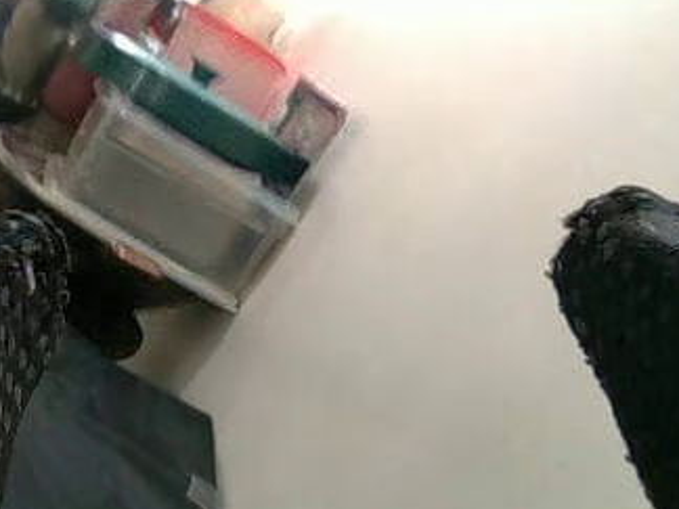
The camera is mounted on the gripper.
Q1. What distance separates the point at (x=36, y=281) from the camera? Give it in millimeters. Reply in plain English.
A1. In this image, the depth of the point at (x=36, y=281) is roughly 91 mm.

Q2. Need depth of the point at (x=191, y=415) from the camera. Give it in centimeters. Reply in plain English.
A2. Looking through the camera, the point at (x=191, y=415) is about 89.4 cm away.

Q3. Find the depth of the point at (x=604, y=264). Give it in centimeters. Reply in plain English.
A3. The point at (x=604, y=264) is at a depth of 9.6 cm.

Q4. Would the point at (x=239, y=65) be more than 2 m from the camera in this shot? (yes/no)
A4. no

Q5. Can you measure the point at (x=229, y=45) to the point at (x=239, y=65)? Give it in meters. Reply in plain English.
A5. The estimated distance from the point at (x=239, y=65) to the point at (x=229, y=45) is 0.030 m.

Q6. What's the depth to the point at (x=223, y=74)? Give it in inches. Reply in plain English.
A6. The point at (x=223, y=74) lies at roughly 42.9 in from the camera.

